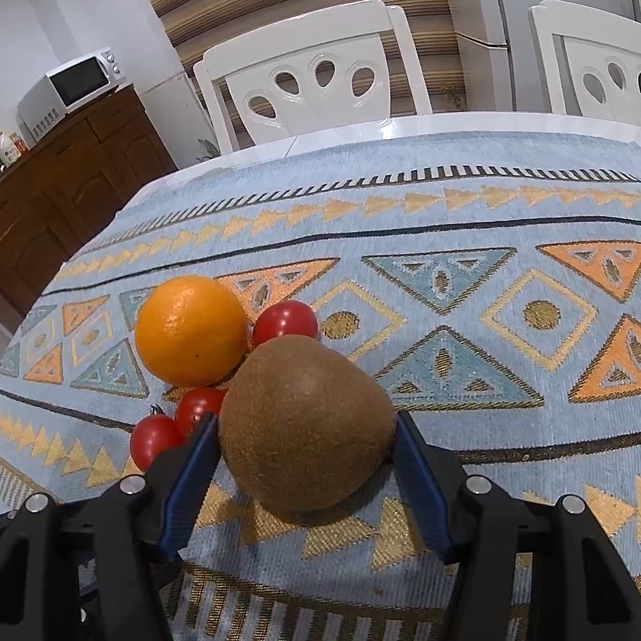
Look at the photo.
Along the camera's depth axis, the kiwi relative to the wooden sideboard at (65, 190) is closer.
Which way the wooden sideboard at (65, 190) moves to reach the large orange at (193, 321), left or right in the image: right.
toward the microwave at (65, 88), the camera-relative depth direction for the large orange at (193, 321): farther
Answer: to be horizontally centred in the photo, the microwave at (65, 88) moves right.
The wooden sideboard at (65, 190) lies, in relation to the kiwi, on the left side of it in the image.
The vertical direction in the picture that takes the large orange at (193, 321) to the kiwi is down.
Toward the large orange at (193, 321), the microwave at (65, 88) must move in the image in this vertical direction: down.
Toward the wooden sideboard at (65, 190), the microwave at (65, 88) must move in the image in this vertical direction: down.
